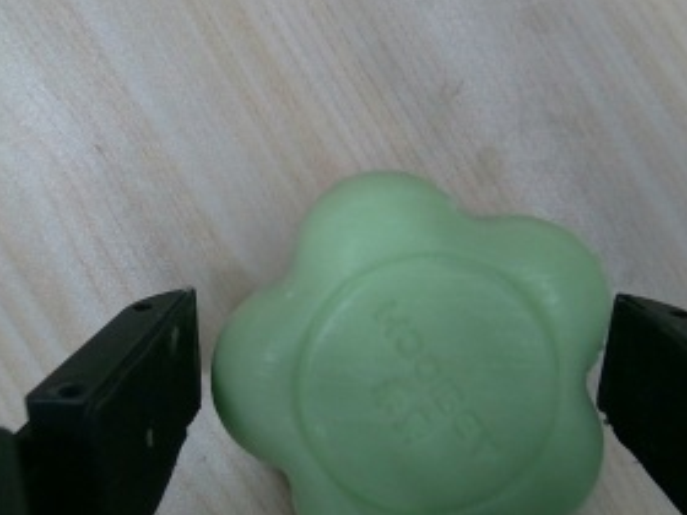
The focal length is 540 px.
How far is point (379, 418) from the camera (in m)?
0.077
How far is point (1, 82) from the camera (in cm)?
10.6
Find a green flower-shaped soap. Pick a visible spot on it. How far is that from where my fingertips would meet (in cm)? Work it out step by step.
Where the fingertips would meet: pixel (389, 310), depth ≈ 11.2 cm
Green flower-shaped soap: pixel (418, 378), depth ≈ 7.7 cm
Ahead = object depth − fingertip depth = 7.7 − 11.2 = -3.5 cm
Right of the fingertips ≈ 0.1 cm
Down from the fingertips ≈ 0.8 cm
Distance = √(ahead² + right² + down²) = √((-3.5)² + 0.1² + 0.8²) = 3.6 cm
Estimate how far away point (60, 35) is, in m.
0.106
